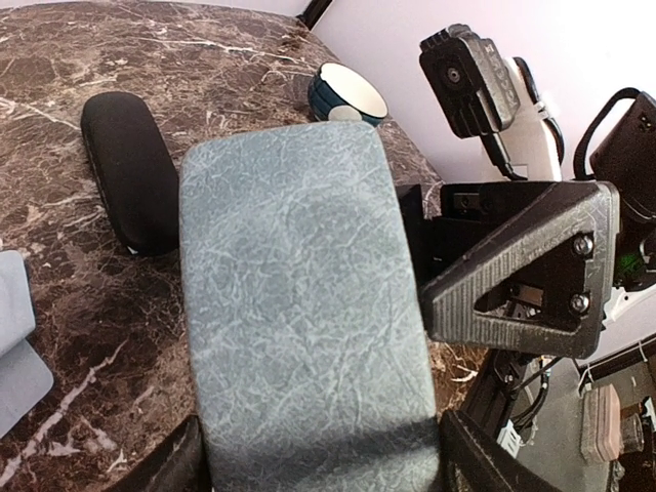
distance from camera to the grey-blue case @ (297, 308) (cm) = 9
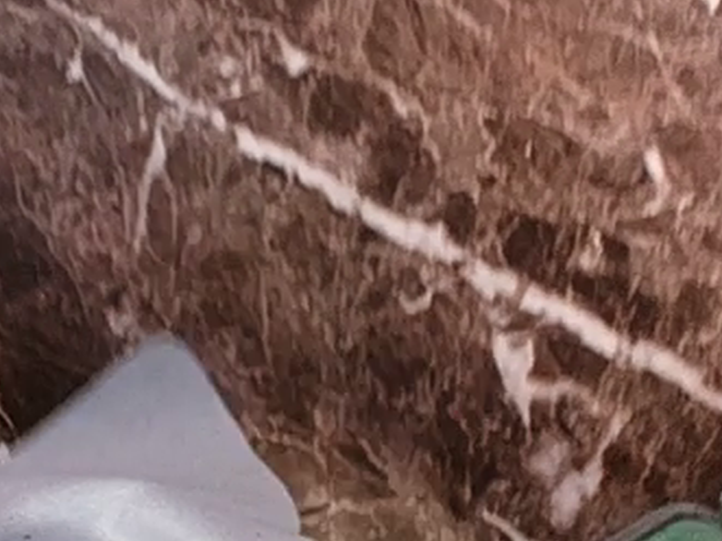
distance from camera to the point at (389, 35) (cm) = 18
